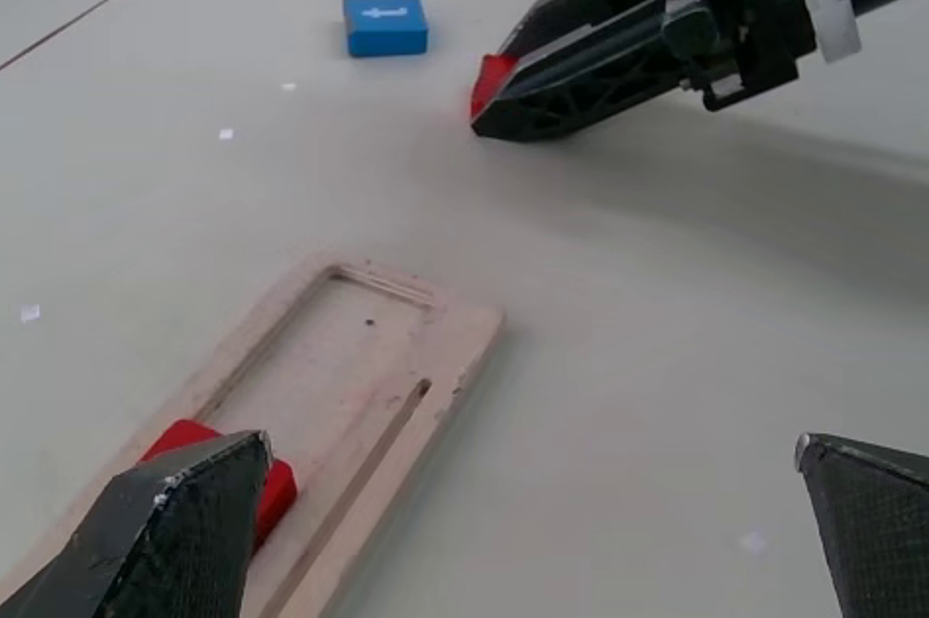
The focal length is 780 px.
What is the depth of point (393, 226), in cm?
22.3
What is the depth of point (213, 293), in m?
0.203
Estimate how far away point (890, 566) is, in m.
0.080
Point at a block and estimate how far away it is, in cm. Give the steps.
Pixel: (383, 24)
Edges: (346, 26), (427, 26)
Size in pixels = 427 - 346 = 81 px
Actual size ~ 2.9 cm
Distance = focal length * actual size / size in pixels = 780 * 2.9 / 81 = 27.9 cm
